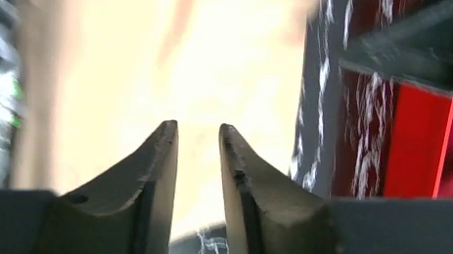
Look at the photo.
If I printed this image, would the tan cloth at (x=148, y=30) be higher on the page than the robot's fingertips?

yes

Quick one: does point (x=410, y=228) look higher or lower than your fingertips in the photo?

lower

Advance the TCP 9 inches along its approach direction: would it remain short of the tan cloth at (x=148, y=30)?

no

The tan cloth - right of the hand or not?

no

